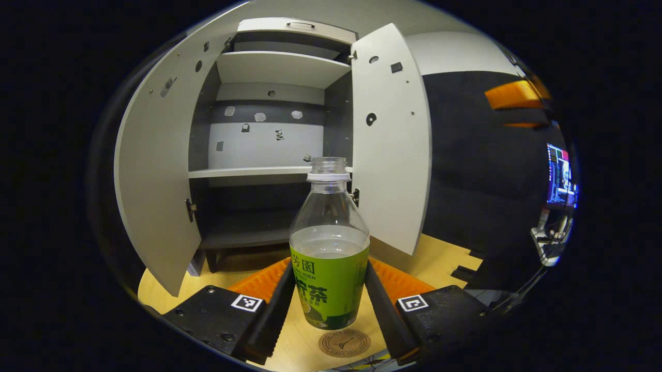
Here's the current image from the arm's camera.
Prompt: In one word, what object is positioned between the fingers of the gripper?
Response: Bottle

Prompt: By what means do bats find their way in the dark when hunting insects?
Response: Most insect-hunting bats use echolocation, emitting calls and listening for the returning echoes.

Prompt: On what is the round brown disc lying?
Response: On the light wooden surface

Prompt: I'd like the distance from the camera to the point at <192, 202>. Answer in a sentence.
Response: The camera is 11.7in from the point at <192, 202>.

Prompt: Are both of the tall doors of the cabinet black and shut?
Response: No, the tall doors of the cabinet are white and standing open.

